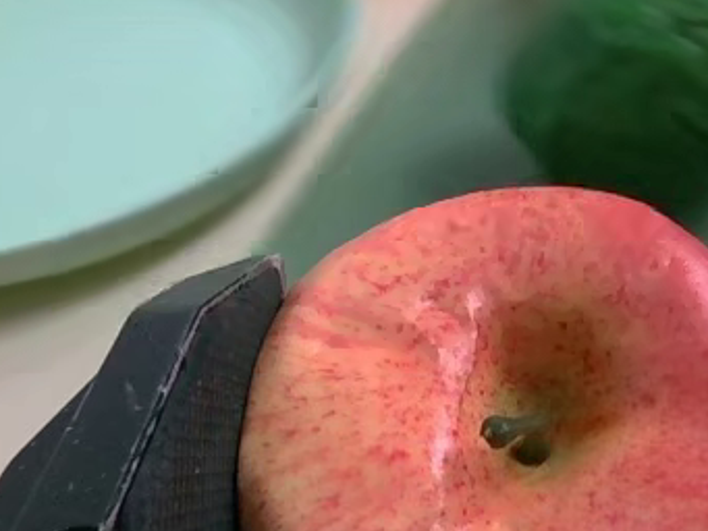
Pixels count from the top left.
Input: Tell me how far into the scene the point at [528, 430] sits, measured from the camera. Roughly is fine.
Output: 9 centimetres
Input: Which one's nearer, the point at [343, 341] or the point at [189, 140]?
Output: the point at [343, 341]
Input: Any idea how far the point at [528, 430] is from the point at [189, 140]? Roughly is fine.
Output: 16 centimetres
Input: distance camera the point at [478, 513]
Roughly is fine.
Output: 8 centimetres
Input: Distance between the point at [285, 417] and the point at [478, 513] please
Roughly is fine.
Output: 2 centimetres
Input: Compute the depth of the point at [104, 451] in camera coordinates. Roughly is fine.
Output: 7 centimetres
